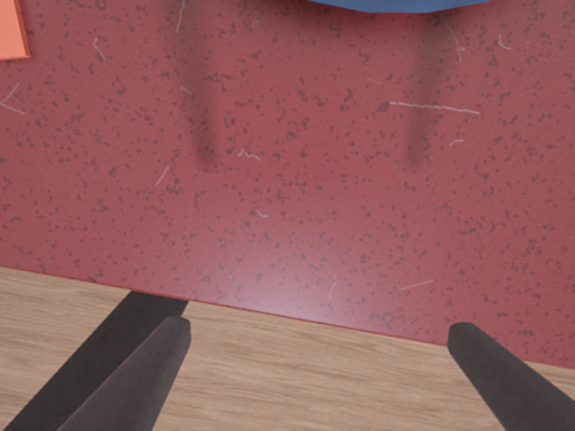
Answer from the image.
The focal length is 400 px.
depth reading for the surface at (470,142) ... 153 millimetres
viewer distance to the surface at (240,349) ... 1056 millimetres
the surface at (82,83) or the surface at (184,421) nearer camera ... the surface at (82,83)
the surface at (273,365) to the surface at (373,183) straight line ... 1007 millimetres
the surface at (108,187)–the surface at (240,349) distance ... 977 millimetres
